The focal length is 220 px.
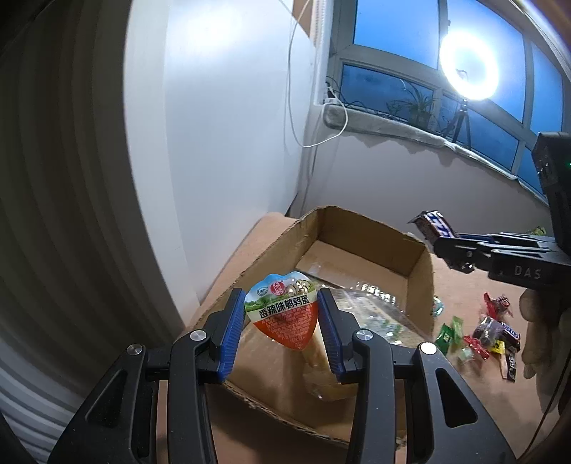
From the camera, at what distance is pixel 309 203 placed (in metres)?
0.81

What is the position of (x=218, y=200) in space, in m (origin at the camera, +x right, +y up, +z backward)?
(-0.071, 0.042, -0.239)

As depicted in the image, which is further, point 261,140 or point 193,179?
point 261,140

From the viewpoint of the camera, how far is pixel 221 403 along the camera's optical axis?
142mm

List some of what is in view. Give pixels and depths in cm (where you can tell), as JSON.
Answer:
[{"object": "quail egg snack cup", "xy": [283, 313], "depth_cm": 11.2}, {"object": "bar", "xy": [433, 224], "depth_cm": 16.5}, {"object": "clear plastic packet", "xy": [374, 313]}, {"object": "open cardboard box", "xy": [424, 263], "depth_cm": 23.7}]

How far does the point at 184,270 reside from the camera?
0.621ft

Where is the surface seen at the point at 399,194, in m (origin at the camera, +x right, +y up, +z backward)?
(0.414, 0.151, -0.685)

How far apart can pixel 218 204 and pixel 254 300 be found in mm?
154

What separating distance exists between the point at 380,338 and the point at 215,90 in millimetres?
222

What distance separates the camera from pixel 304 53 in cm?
39.0

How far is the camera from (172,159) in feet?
0.48

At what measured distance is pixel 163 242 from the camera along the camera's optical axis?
14.9 cm

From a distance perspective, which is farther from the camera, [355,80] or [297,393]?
[355,80]

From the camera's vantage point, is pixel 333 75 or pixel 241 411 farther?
pixel 333 75

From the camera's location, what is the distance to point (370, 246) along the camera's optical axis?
296 mm

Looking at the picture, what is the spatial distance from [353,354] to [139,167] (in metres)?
0.15

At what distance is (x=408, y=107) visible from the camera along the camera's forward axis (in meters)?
0.91

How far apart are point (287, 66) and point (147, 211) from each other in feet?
1.22
